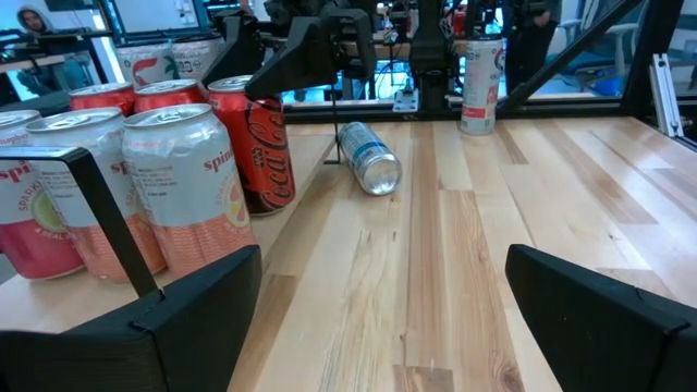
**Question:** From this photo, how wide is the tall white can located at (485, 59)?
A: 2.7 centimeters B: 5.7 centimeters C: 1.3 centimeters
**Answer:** B

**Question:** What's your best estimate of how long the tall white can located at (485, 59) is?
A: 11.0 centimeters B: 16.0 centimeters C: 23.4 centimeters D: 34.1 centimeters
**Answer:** B

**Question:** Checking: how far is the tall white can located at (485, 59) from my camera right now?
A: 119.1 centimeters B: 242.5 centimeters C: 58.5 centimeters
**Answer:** C

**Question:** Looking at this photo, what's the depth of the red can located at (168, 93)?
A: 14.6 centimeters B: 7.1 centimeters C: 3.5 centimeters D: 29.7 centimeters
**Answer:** D

